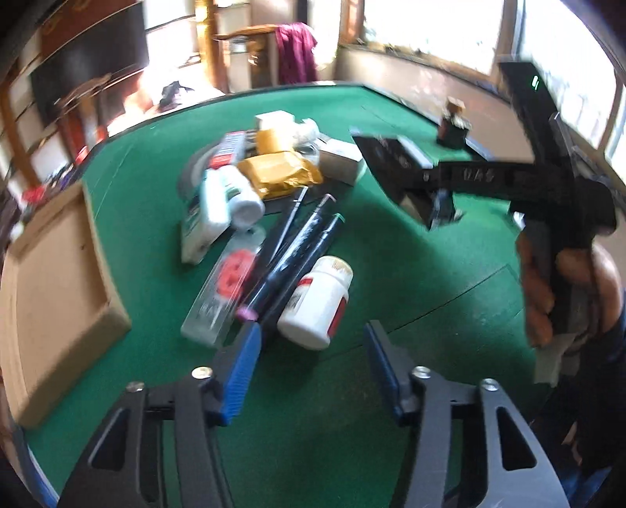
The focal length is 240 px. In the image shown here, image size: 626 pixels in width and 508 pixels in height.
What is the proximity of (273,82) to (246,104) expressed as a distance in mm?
806

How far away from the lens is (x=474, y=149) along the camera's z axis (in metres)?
0.343

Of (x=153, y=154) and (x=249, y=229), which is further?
(x=153, y=154)

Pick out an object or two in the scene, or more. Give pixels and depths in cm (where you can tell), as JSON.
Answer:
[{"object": "white pill bottle", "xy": [316, 303], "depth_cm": 13.7}, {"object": "yellow packet", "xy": [280, 172], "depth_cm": 23.4}, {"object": "open cardboard box", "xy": [59, 281]}, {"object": "green table", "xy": [430, 305], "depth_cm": 17.7}]

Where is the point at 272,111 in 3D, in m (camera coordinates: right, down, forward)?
(-0.083, -0.317, 0.428)

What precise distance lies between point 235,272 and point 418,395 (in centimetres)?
14.8

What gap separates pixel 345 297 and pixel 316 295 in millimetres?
22

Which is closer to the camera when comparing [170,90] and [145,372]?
[145,372]

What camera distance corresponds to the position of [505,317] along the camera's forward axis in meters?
0.164

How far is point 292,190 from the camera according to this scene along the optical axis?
0.799 feet

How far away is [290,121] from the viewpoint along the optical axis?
296 millimetres

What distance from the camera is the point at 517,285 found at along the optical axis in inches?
7.22

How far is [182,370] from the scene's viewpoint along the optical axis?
14.5 cm

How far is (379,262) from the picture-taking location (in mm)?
202

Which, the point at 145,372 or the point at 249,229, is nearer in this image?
the point at 145,372

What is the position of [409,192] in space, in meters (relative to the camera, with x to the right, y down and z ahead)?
(0.080, -0.057, 0.179)

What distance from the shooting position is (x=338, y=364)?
15.3 cm

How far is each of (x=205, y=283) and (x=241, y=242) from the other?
4.5 centimetres
